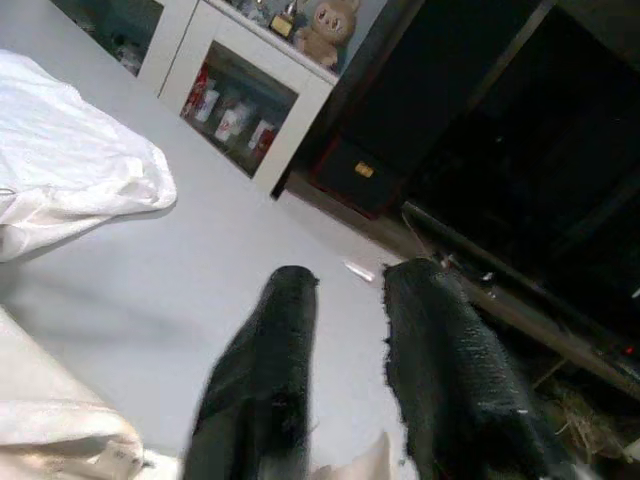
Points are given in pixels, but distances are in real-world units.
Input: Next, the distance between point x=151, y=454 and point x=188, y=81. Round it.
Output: 40 inches
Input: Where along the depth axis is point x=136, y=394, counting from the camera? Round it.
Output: 9 inches
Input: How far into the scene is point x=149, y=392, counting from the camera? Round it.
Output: 10 inches
